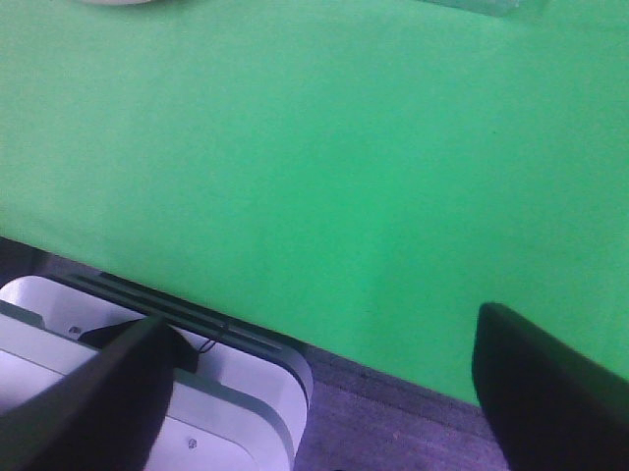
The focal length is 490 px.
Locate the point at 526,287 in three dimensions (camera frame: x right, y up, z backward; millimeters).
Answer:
(129, -43, -301)

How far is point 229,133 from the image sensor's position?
1.067ft

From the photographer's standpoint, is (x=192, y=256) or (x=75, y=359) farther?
(x=192, y=256)

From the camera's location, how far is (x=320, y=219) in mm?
316

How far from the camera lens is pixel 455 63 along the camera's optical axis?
0.312 metres

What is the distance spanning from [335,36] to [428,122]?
83mm

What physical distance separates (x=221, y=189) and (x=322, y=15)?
132 millimetres

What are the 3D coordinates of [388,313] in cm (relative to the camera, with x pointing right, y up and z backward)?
(4.6, -6.0, -30.9)

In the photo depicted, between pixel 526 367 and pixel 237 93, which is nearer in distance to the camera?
pixel 526 367

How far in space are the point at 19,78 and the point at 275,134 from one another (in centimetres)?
18.4

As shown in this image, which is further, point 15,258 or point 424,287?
point 15,258

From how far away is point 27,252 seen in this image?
35.4 centimetres

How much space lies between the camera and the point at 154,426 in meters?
0.109

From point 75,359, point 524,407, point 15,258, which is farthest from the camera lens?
point 15,258

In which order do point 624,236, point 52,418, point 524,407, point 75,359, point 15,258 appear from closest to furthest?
point 52,418, point 524,407, point 75,359, point 624,236, point 15,258

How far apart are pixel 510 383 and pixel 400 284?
0.209 m

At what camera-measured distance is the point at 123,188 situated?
331mm

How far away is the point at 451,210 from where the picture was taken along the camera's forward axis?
308mm

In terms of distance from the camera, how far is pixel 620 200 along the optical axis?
29.8 cm

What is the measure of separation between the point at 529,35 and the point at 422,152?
3.82 inches

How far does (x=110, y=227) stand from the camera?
331 mm

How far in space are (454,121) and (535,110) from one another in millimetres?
49

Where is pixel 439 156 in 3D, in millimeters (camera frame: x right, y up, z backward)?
(79, 39, -311)
